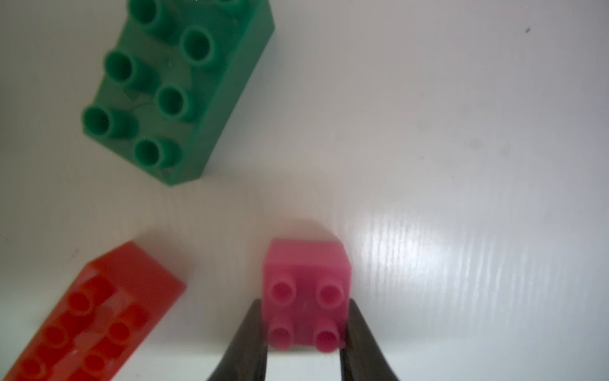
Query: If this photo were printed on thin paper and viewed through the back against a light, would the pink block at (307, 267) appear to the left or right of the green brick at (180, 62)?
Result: Left.
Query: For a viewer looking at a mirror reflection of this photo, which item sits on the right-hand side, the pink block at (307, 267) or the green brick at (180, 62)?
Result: The green brick.
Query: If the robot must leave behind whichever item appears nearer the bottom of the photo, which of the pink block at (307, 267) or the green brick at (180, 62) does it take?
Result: The green brick.
